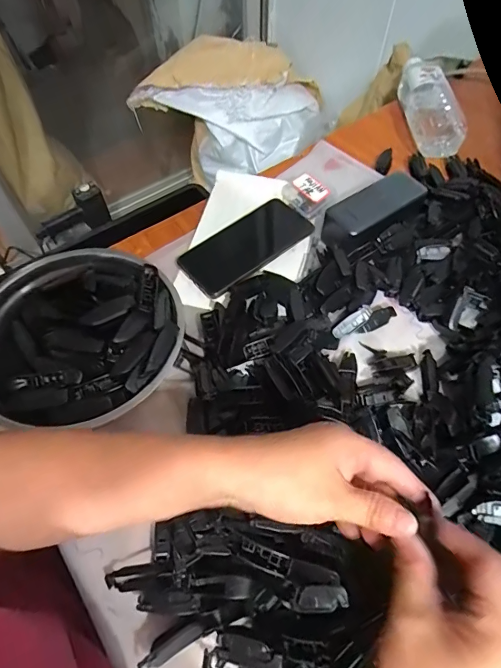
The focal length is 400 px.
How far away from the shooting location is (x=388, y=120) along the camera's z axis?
2.155 ft

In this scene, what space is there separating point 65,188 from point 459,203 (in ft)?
3.907

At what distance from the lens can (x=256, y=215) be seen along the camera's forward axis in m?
0.522

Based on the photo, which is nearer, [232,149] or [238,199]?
[238,199]

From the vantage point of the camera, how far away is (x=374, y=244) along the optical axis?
481 millimetres

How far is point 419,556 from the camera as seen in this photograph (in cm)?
22.6

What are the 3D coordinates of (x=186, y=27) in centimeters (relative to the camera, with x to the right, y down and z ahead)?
(-18.3, -86.8, 113.6)

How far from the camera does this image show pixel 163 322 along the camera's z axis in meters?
0.396

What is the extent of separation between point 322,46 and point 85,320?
45.88 inches

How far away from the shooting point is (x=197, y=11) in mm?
1103

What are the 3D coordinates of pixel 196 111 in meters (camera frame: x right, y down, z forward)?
(-0.139, -0.574, 1.037)

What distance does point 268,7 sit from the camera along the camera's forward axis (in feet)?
3.442

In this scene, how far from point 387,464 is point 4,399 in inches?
12.81

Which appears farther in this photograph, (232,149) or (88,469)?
(232,149)

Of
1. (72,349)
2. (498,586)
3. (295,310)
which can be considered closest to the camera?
(498,586)

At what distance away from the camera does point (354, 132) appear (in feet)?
2.143

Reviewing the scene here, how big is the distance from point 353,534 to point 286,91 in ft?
3.465

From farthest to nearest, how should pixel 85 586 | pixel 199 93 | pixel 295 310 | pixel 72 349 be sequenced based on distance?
pixel 199 93
pixel 295 310
pixel 72 349
pixel 85 586

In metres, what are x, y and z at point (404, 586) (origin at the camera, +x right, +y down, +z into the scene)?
(0.083, 0.136, 0.216)

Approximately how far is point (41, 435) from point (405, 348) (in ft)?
1.184

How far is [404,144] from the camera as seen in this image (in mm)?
605

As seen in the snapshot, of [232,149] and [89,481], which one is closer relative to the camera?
[89,481]

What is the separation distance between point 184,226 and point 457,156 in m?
0.402
